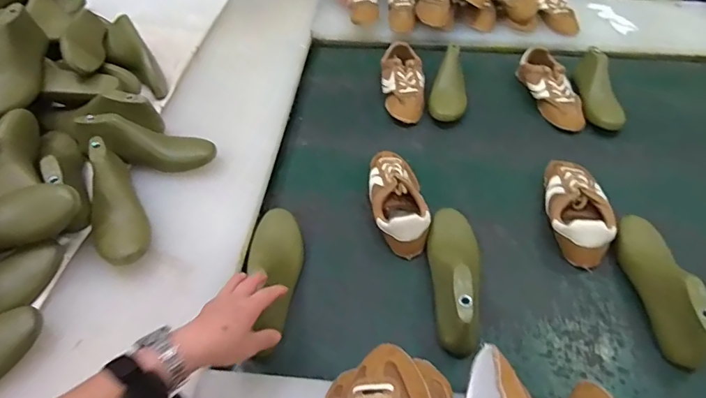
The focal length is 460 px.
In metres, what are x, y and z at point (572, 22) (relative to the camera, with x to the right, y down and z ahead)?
(0.524, -0.420, 1.097)

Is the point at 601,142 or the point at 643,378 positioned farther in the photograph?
the point at 601,142

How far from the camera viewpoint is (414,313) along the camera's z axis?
0.667m

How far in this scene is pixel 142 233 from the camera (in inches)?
25.17

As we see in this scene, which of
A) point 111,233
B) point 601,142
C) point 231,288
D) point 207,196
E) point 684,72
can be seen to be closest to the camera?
point 231,288

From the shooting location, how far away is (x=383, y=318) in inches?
26.01

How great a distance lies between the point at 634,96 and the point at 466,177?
0.456 meters

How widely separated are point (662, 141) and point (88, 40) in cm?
110.2

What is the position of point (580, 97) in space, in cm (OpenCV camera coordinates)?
(46.6, -20.8, 94.1)

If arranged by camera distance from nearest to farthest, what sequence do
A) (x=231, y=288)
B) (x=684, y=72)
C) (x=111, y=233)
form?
1. (x=231, y=288)
2. (x=111, y=233)
3. (x=684, y=72)

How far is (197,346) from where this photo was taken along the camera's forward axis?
0.420 metres

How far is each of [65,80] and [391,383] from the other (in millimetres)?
771

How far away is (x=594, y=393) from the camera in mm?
467

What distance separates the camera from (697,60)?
3.518 feet

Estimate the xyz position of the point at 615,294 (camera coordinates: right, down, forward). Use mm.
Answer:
(377, 137, 660)

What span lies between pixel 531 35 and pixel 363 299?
0.794 metres

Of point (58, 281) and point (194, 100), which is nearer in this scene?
point (58, 281)

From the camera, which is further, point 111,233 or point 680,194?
point 680,194

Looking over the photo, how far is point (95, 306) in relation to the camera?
23.15 inches

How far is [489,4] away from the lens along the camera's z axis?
110.6 centimetres

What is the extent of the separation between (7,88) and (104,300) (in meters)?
0.391

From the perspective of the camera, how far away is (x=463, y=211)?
2.529 ft

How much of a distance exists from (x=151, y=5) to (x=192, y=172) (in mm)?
617
